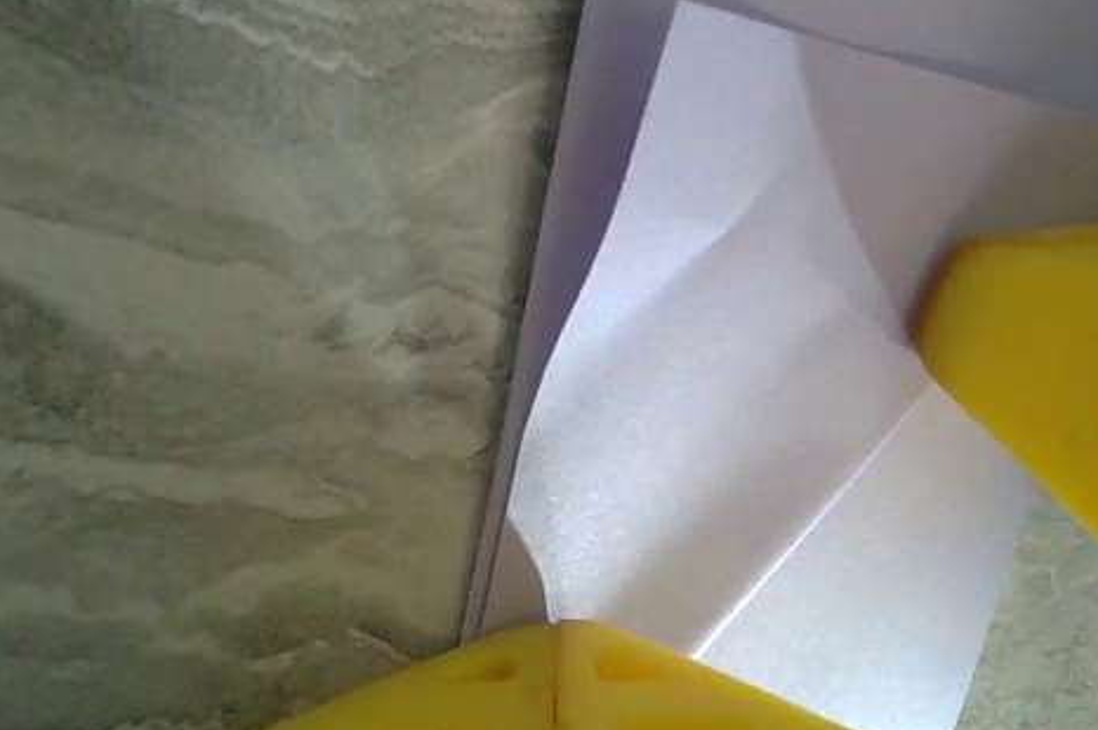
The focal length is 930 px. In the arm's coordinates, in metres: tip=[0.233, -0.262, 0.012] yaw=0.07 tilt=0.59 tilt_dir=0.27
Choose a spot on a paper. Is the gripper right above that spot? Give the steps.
Paper: pixel (759, 401)
Where the gripper would land: (545, 673)
Offset right in the picture ~ 0.025 m
Offset up in the picture ~ 0.024 m
Picture right, in the arm's axes = (cos(yaw), sin(yaw)) = (cos(0.07), sin(0.07)) = (0.998, 0.070)
Picture up, in the arm's axes = (-sin(yaw), cos(yaw)) = (-0.070, 0.998)
Move = offset right * picture right + offset up * picture up = 0.025 * (0.998, 0.070) + 0.024 * (-0.070, 0.998) = (0.023, 0.026) m
Target = tip + move = (0.233, -0.262) + (0.023, 0.026) = (0.256, -0.236) m
Distance to move = sqrt(0.023**2 + 0.026**2) = 0.035 m
Lined up (within 0.02 m)? 0.035 >= 0.02, so no
